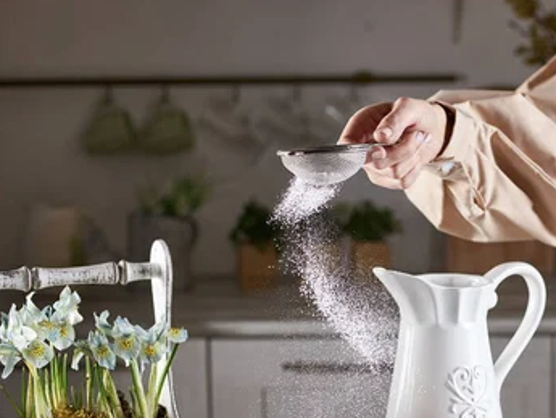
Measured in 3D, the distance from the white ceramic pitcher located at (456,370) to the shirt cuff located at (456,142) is 0.33 meters.
